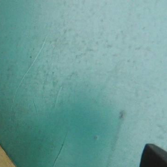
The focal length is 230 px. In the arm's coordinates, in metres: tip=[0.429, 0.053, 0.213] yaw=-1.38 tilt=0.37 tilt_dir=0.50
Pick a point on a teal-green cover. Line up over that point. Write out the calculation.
Teal-green cover: at (90, 69)
Spot straight below the gripper: (67, 128)
Gap right in the image ≈ 0.024 m
Gap up in the image ≈ 0.065 m
Image right, in the arm's axes = (cos(yaw), sin(yaw)) = (cos(-1.38), sin(-1.38)) = (0.190, -0.982)
Image up, in the arm's axes = (-sin(yaw), cos(yaw)) = (0.982, 0.190)
Move = gap right · image right + gap up · image up = 0.024 · (0.190, -0.982) + 0.065 · (0.982, 0.190) = (0.068, -0.011) m
Goal = tip + move = (0.429, 0.053) + (0.068, -0.011) = (0.497, 0.042) m
Length of the move = √(0.068² + (-0.011)²) = 0.069 m
Already lined up (within 0.02 m)? 0.069 ≥ 0.02, so no
